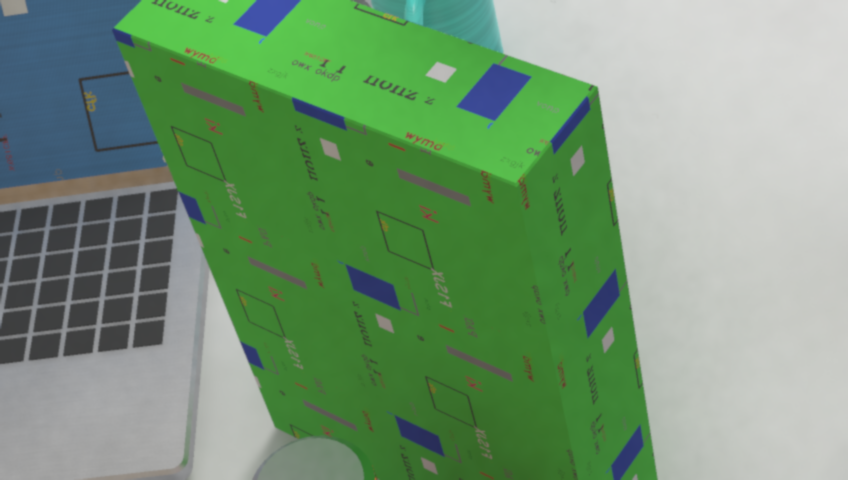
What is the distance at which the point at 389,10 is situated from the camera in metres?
1.034

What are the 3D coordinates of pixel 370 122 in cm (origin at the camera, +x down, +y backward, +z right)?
(-4.3, -68.0, -1.9)

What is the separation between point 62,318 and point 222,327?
8.7 cm

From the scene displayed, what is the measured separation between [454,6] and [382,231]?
1.070 feet

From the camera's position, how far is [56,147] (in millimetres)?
1055

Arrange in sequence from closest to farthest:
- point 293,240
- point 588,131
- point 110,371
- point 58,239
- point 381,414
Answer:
point 588,131 → point 293,240 → point 381,414 → point 110,371 → point 58,239

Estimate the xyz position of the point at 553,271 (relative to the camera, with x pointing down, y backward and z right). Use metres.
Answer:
(0.012, -0.694, 0.048)

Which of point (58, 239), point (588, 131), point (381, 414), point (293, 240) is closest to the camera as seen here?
point (588, 131)

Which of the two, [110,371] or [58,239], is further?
[58,239]

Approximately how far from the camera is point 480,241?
2.260ft

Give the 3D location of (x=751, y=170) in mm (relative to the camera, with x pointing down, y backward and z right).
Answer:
(-37, -1001, 175)

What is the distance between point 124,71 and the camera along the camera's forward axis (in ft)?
3.398

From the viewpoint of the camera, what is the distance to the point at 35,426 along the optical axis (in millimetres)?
958

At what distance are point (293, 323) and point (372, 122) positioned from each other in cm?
18.4

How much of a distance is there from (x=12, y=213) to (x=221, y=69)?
1.265 feet

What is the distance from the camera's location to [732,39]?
1069mm

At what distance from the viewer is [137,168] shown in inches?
41.56

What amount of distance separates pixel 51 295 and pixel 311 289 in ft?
0.858

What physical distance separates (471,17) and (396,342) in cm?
30.2

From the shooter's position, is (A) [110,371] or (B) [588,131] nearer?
(B) [588,131]

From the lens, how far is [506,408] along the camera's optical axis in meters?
0.775

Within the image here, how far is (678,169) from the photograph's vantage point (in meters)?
1.011

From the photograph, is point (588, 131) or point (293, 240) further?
point (293, 240)
